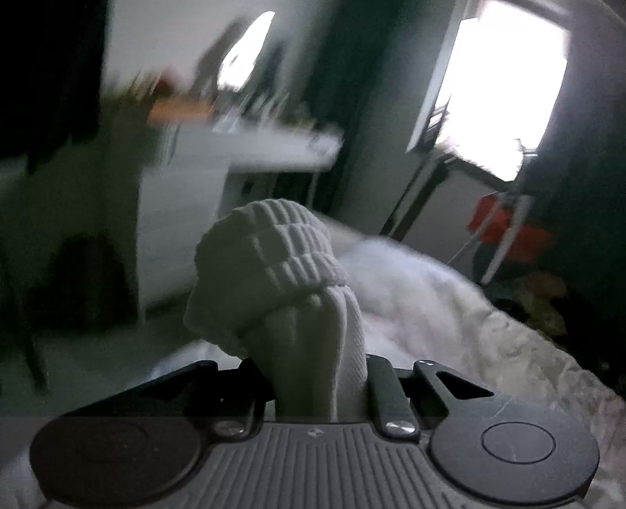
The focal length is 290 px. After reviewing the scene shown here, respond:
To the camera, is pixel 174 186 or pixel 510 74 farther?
pixel 510 74

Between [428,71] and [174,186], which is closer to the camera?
[174,186]

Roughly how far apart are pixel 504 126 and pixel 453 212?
2.230 ft

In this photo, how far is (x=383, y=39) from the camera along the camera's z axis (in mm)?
1456

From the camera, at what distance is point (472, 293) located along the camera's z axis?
0.537m

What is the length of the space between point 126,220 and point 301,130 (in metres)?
1.034

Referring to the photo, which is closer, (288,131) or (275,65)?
(288,131)

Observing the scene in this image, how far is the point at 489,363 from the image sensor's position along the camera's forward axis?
0.401 meters

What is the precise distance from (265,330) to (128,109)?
1.045 m

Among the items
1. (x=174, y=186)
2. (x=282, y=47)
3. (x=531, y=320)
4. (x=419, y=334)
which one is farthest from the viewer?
(x=282, y=47)

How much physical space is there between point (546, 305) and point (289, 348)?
1.459 meters

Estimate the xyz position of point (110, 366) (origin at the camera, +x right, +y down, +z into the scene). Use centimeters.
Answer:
(-73.0, 34.2, 80.1)

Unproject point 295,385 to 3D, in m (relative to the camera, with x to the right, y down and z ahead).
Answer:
(-0.006, 0.033, 0.078)

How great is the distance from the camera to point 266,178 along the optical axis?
1830mm

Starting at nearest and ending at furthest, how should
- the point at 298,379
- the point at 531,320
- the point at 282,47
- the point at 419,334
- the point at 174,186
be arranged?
the point at 298,379
the point at 419,334
the point at 174,186
the point at 531,320
the point at 282,47

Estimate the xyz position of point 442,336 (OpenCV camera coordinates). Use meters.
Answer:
(0.190, 0.101, 0.404)

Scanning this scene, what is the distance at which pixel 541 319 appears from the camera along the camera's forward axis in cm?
99.0

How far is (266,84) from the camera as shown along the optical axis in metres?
1.487

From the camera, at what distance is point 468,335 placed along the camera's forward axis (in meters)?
0.431

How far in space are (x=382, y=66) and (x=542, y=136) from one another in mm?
1089

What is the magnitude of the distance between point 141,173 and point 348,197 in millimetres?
1379

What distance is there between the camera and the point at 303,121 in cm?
147.6

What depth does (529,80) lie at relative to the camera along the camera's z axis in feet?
3.703
